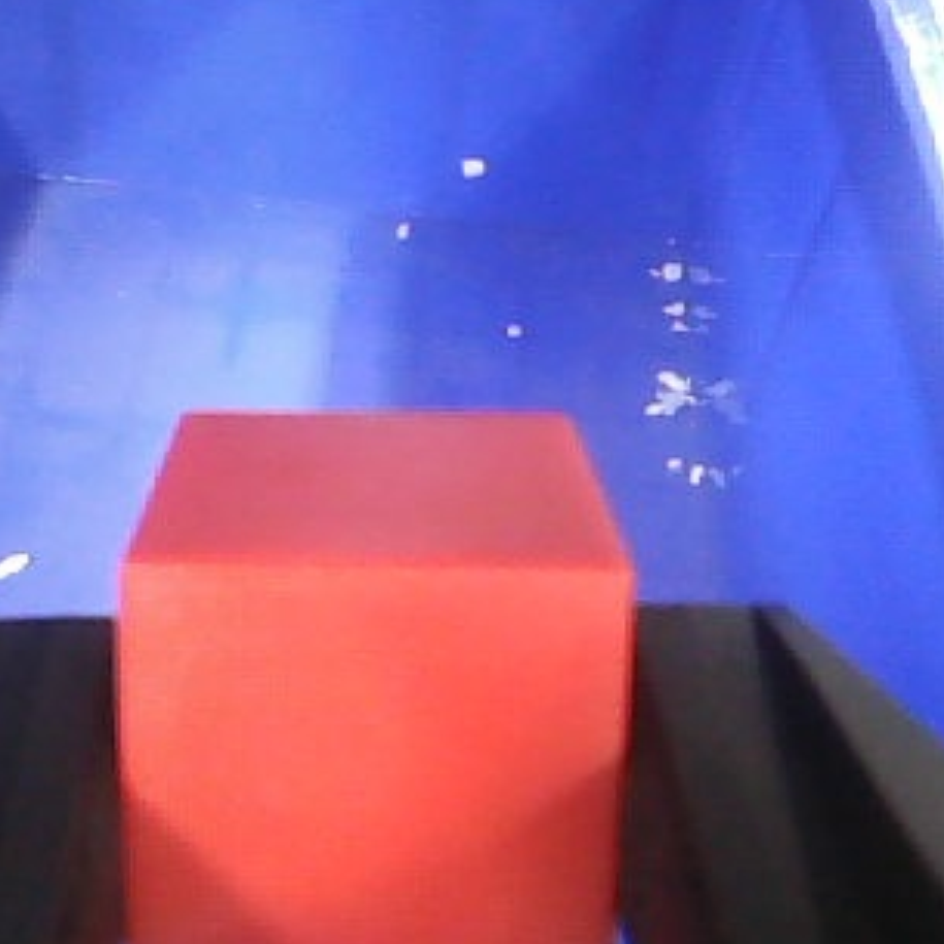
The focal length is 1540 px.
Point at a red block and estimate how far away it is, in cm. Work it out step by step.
Location: (376, 617)
Edges: (119, 713), (626, 713)
Size in the image = 626 - 119 = 507 px
Physical size ≈ 3.4 cm
Distance from the camera = focal length × physical size / size in the image = 1540 × 3.4 / 507 = 10.3 cm
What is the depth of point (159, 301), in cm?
52.0
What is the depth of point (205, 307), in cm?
51.9
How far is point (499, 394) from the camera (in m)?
0.50
